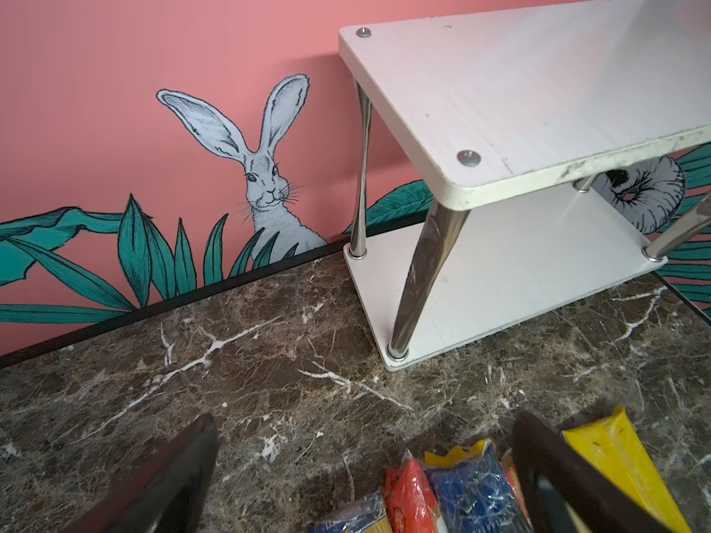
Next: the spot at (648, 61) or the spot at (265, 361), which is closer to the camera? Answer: The spot at (648, 61).
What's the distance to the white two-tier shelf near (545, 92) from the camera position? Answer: Roughly 19.7 centimetres.
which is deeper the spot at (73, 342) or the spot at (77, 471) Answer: The spot at (73, 342).
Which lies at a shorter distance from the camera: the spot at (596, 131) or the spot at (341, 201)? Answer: The spot at (596, 131).
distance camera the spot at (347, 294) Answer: Roughly 51.3 centimetres.
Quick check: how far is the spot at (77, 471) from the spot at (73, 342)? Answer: Roughly 18.2 centimetres.
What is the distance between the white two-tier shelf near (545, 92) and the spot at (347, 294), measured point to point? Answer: Roughly 37.9 centimetres.
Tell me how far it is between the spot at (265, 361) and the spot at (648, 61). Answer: Roughly 51.4 centimetres.
